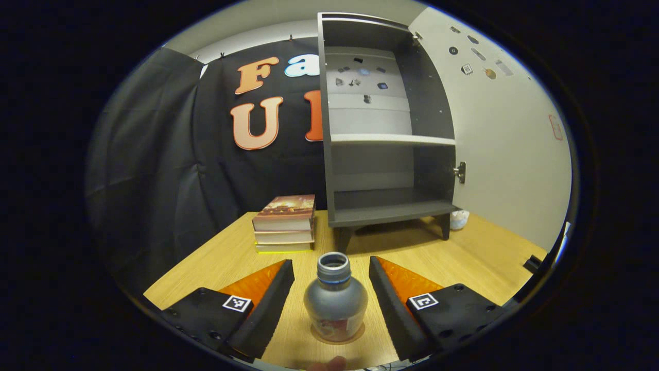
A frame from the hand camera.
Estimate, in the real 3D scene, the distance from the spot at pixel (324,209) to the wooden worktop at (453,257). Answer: 69.1 cm
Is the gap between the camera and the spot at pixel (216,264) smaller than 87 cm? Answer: yes
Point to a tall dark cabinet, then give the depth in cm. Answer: (381,129), 63.8 cm
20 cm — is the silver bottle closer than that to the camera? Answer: yes
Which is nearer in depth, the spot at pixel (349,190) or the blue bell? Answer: This photo doesn't show any blue bell.
